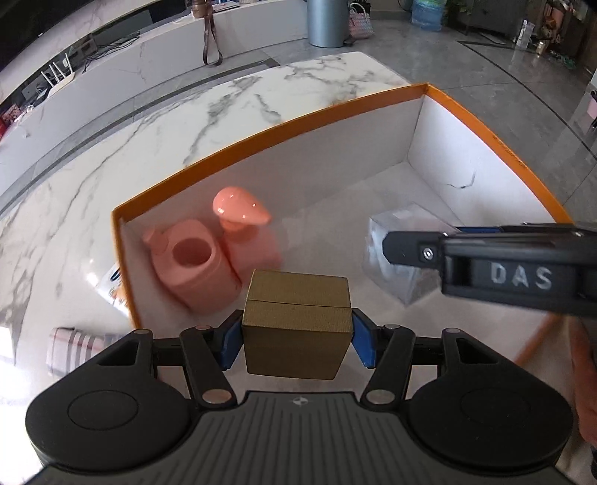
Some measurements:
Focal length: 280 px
**From this vantage point, how far off is the tube near (111, 283)? In inches, please. Answer in JSON.**
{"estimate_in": 10.2}

**Camera distance of the gold box near (296, 320)? In inches, please. Answer in JSON.**
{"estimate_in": 5.1}

**In this image, which is closer: the orange-rimmed white box near (261, 137) or the white marble table near (111, 160)? Answer in JSON.**
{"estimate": "orange-rimmed white box"}

**Depth of the spot at pixel (110, 99) minus depth of the spot at pixel (66, 244)? In inches, please. Answer in JSON.**
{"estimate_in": 33.0}

**What depth would a depth sensor at the camera report for the pink cup near (190, 261)? In inches, please. Answer in JSON.**
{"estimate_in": 7.8}

**The spot at pixel (290, 195) or the spot at pixel (394, 357), farther from camera? Answer in JSON.**
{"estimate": "spot at pixel (290, 195)"}

